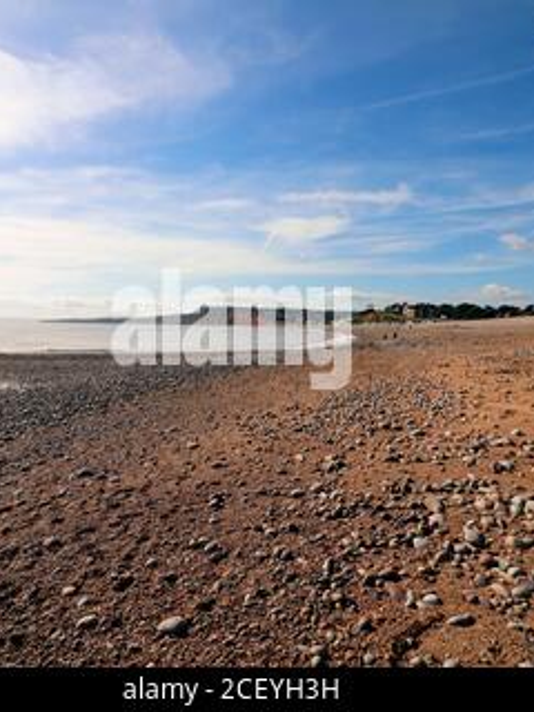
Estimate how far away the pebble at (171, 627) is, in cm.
517.2
